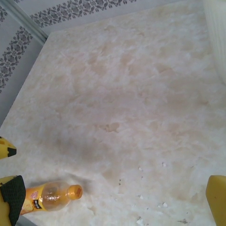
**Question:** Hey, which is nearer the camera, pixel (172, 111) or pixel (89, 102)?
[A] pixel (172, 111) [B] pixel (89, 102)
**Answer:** [A]

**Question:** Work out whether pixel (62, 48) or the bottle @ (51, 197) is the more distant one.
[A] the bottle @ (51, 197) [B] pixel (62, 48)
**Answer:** [B]

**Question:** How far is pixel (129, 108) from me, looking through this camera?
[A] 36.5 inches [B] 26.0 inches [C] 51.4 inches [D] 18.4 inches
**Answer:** [D]

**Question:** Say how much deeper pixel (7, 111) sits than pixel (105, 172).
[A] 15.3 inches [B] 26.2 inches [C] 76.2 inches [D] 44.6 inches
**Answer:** [A]

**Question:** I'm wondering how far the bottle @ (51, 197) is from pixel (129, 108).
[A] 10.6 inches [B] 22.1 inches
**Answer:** [A]

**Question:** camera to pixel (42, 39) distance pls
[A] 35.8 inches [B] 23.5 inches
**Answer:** [A]

